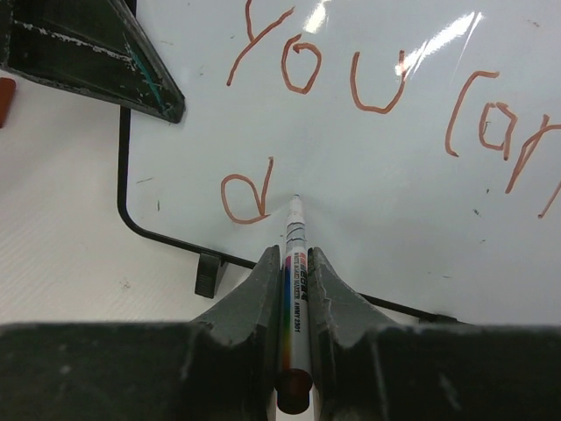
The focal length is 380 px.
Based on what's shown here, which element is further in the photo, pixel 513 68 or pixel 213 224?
pixel 213 224

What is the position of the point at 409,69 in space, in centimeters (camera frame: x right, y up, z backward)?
(6.2, 6.7, -17.7)

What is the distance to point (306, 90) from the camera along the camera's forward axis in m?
0.19

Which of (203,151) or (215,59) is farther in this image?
(203,151)

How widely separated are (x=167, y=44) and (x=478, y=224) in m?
0.19

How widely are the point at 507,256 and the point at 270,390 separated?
0.18 meters

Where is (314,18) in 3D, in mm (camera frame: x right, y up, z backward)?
(16, 90, -176)

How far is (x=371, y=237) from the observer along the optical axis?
0.730 feet

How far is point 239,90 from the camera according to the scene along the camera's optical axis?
0.20 meters

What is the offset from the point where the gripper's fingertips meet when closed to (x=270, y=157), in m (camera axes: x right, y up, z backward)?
(-0.011, 0.047, -0.064)

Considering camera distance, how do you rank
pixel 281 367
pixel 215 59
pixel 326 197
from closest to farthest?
pixel 281 367, pixel 215 59, pixel 326 197

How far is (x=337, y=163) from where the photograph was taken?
207mm

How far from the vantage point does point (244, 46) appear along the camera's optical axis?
0.19 meters

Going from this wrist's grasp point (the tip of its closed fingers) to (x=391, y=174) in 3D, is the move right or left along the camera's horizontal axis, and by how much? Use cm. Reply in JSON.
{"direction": "right", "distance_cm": 5.4}

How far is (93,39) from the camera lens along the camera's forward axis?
0.19 meters

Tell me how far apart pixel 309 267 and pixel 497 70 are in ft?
0.42

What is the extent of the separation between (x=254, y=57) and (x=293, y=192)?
0.08 m

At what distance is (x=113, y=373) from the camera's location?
32 millimetres

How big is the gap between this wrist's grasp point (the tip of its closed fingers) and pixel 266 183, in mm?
81

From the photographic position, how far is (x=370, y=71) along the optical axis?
0.596 ft

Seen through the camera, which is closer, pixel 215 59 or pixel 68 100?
pixel 215 59

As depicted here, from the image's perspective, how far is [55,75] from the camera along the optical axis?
19.4 centimetres

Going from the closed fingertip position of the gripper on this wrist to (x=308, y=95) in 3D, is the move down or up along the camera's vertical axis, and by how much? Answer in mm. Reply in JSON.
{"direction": "up", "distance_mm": 76}

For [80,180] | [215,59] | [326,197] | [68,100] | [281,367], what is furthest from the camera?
[68,100]

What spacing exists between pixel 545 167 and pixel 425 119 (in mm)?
65

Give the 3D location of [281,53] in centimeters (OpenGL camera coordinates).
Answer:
(0.1, 7.7, -18.6)

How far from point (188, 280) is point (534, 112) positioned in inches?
8.91
